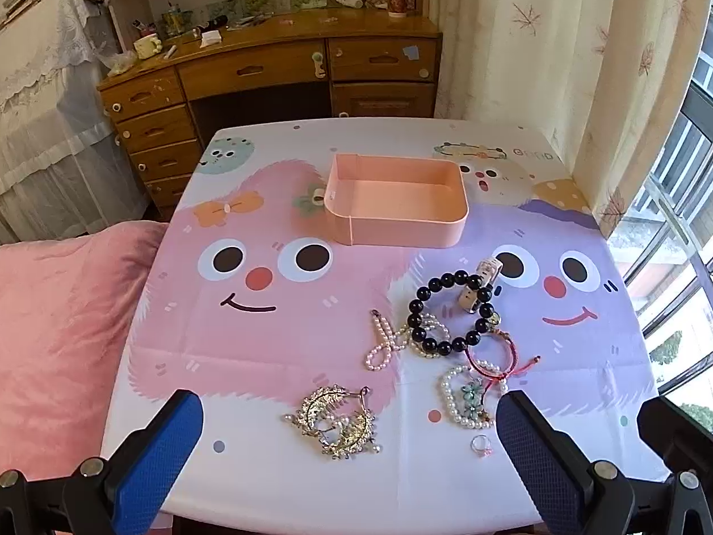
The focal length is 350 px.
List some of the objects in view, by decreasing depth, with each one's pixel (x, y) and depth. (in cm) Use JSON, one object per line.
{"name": "wooden desk", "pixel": [345, 62], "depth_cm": 90.9}
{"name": "pink plastic tray", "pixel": [369, 200], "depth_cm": 48.0}
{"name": "white pearl bracelet", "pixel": [393, 341], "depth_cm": 36.0}
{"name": "black bead bracelet", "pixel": [474, 282], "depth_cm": 32.9}
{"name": "white pearl bracelet", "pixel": [448, 394], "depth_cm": 32.6}
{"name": "clear ring", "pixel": [481, 444], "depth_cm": 29.8}

